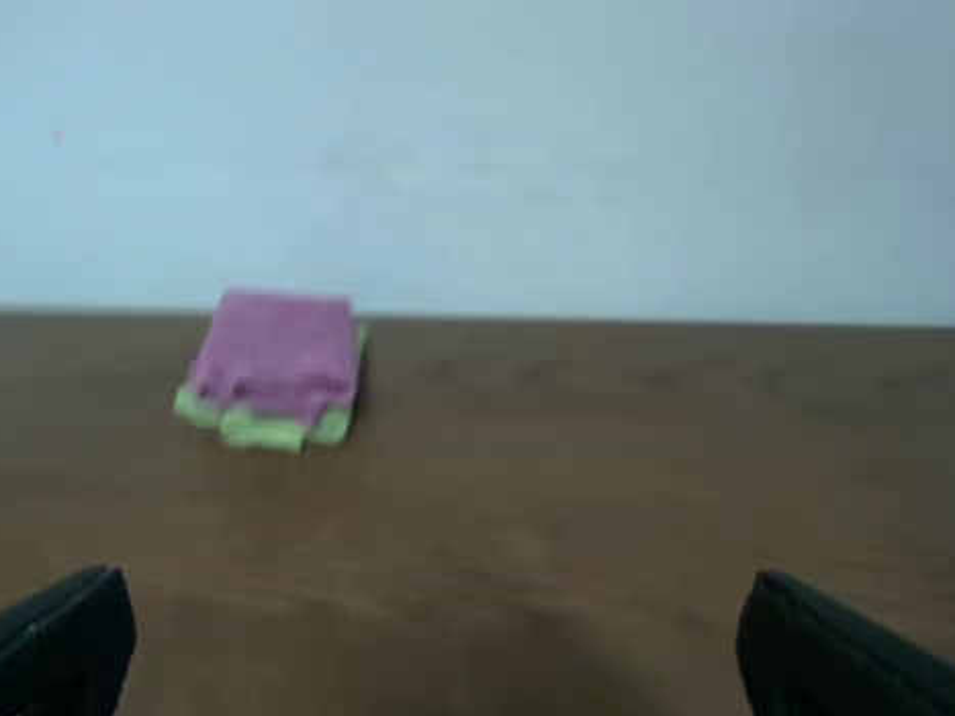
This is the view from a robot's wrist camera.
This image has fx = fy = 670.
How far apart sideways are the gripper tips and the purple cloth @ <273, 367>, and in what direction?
I'd say 11.8 cm left.

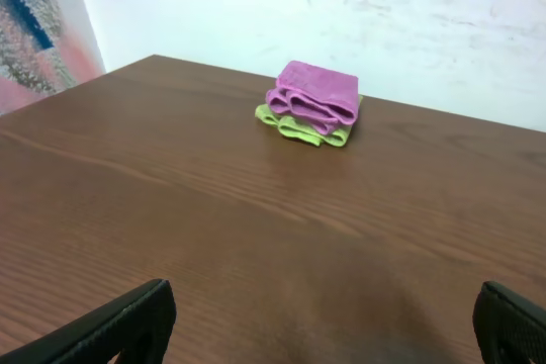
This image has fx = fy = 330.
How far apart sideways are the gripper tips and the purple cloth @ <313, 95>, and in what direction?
I'd say 1.1 cm left.

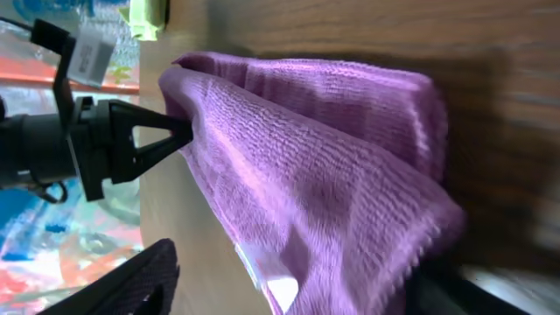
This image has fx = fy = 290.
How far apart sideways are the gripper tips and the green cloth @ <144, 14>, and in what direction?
I'd say 19.5 cm left.

